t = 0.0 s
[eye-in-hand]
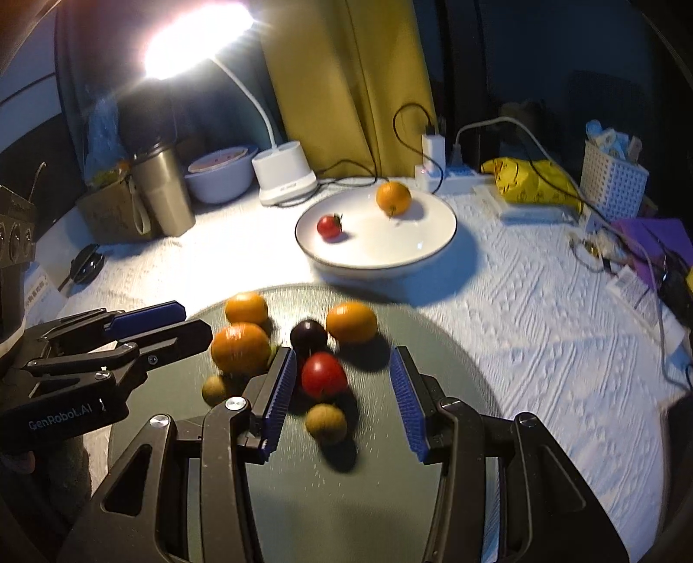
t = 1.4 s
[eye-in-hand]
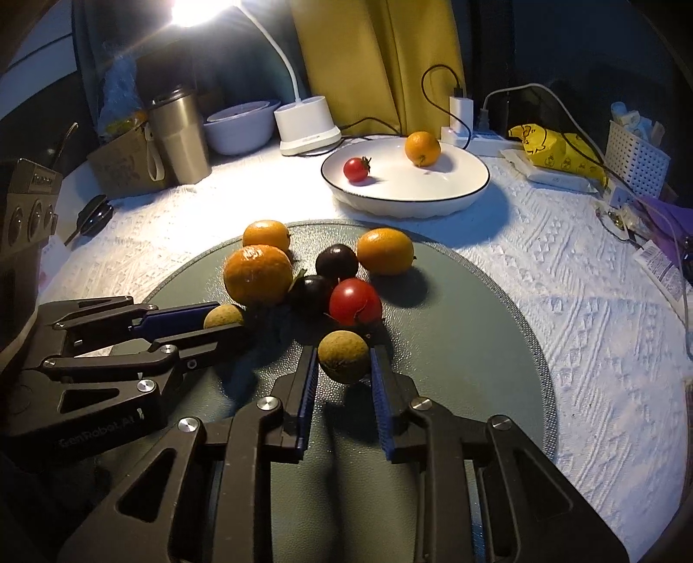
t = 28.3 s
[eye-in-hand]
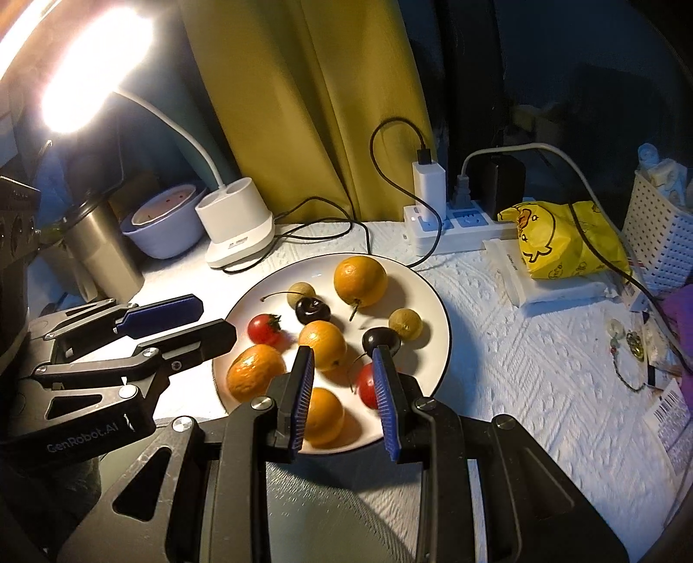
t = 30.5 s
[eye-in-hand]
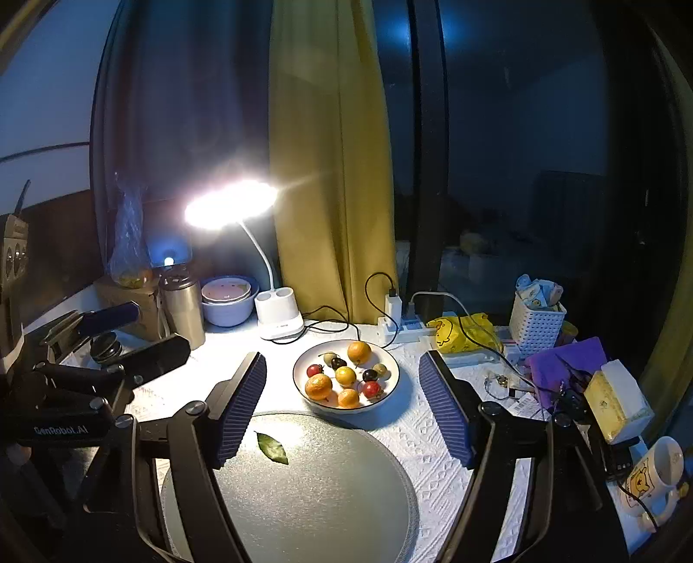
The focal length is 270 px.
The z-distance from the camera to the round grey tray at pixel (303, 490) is 10 in.
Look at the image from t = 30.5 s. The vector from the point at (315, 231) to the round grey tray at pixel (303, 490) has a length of 18 in.
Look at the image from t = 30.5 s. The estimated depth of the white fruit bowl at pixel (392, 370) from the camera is 17 in.
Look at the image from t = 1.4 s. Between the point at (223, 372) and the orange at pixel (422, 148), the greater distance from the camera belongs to the orange at pixel (422, 148).
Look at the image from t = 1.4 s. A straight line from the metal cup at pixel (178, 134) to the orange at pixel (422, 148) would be 14 in long.
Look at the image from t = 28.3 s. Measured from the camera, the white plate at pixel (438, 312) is 7 in away.
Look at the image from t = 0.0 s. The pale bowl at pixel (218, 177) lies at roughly 15 in from the camera.
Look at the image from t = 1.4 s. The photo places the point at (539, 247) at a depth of 7 in.
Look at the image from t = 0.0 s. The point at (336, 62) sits 12 in from the camera.
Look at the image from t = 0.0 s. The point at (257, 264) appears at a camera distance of 12 in.
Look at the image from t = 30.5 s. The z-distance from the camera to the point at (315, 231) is 21 in.
